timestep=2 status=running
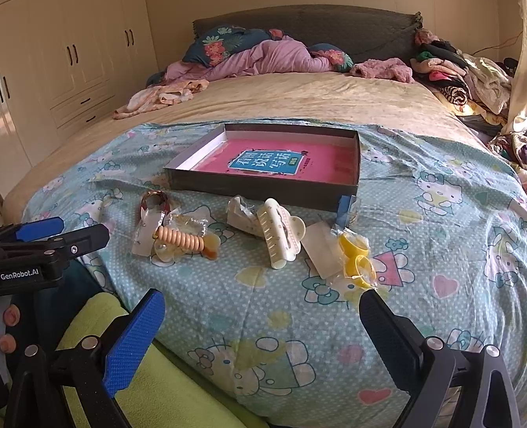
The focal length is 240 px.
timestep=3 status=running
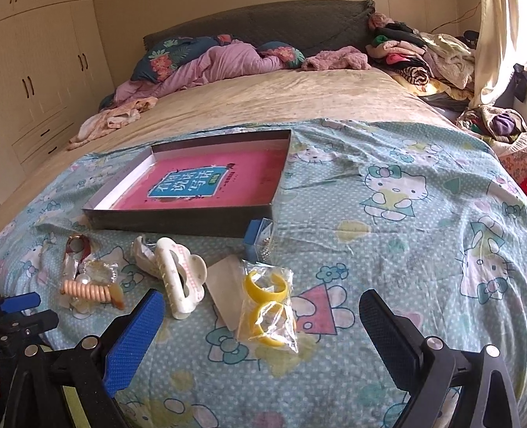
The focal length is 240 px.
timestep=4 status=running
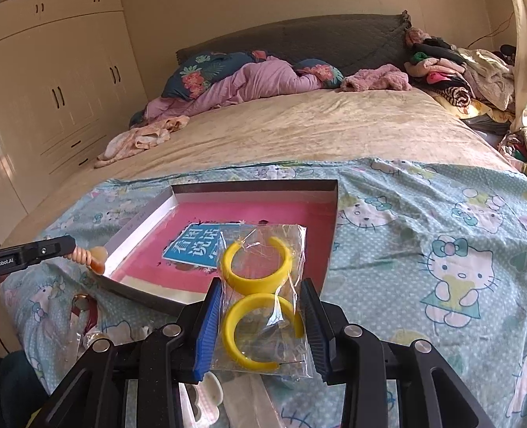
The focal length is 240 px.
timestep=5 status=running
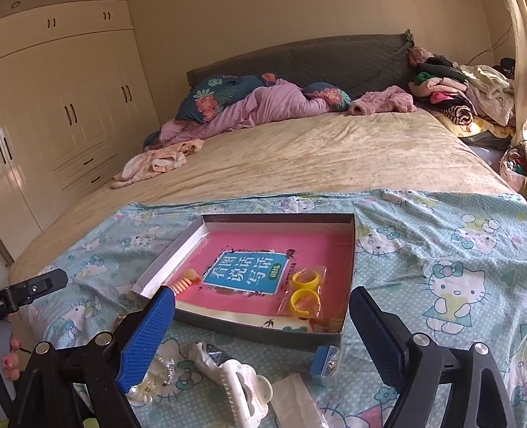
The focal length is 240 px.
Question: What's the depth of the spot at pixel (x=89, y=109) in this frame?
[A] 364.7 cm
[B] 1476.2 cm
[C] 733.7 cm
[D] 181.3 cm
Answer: [D]

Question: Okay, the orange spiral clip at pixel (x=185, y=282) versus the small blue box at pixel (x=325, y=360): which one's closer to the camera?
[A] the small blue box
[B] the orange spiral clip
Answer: [A]

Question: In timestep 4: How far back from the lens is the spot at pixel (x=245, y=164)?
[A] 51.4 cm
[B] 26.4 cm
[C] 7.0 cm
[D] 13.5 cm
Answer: [A]

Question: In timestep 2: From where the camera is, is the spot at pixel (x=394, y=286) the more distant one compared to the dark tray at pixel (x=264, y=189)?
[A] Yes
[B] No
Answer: [B]

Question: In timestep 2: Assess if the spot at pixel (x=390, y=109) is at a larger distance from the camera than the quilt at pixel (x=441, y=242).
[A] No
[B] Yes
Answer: [B]

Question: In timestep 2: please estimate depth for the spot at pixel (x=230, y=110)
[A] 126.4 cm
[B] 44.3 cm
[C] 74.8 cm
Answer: [C]

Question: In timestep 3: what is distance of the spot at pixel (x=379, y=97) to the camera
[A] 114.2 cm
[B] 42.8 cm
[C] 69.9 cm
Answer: [C]

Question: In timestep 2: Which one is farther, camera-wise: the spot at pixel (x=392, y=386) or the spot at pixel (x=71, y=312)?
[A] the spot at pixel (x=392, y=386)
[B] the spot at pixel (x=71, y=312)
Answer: [B]

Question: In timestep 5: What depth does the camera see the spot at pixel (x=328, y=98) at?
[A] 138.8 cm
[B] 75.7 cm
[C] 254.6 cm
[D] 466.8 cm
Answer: [A]

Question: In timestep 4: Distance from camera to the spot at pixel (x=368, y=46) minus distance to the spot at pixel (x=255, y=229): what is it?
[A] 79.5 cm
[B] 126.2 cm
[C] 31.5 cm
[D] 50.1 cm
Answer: [B]

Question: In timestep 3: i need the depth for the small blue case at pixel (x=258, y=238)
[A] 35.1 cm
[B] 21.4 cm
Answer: [B]

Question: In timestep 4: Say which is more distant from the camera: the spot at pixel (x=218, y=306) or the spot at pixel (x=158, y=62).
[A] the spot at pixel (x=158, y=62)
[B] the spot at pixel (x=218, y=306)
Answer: [A]

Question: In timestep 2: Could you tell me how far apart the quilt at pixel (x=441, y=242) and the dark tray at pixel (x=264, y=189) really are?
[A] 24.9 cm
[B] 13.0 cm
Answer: [A]

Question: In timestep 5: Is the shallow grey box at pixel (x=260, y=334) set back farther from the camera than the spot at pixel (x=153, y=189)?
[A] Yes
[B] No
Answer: [B]

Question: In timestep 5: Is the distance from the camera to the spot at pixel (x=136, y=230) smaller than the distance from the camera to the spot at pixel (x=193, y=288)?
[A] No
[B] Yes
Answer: [A]

